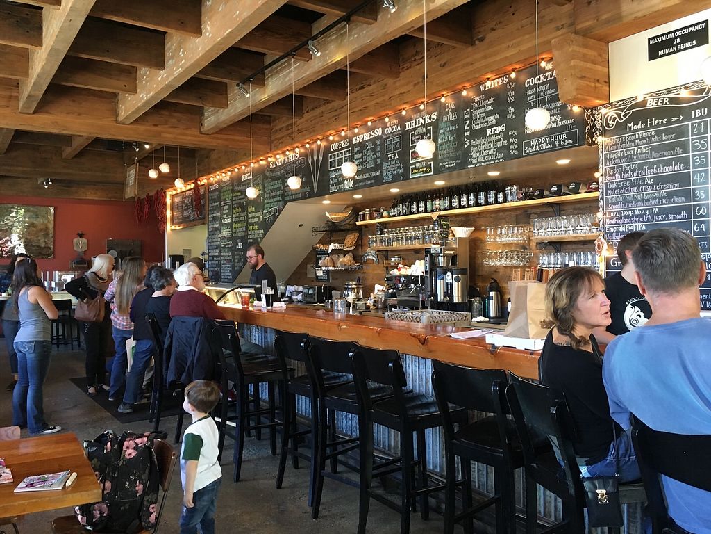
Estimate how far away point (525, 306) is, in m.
2.811
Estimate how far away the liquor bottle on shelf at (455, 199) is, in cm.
632.2
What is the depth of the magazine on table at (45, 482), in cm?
180.2
